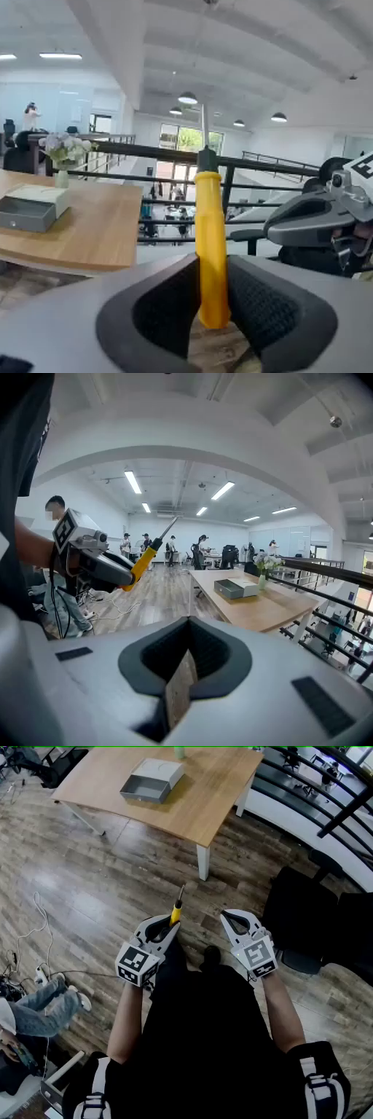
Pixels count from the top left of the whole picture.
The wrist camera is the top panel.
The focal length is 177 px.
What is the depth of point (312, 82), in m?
4.550
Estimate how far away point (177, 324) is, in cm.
7.9
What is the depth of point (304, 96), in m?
5.334
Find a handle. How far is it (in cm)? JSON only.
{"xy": [211, 245], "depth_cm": 10.9}
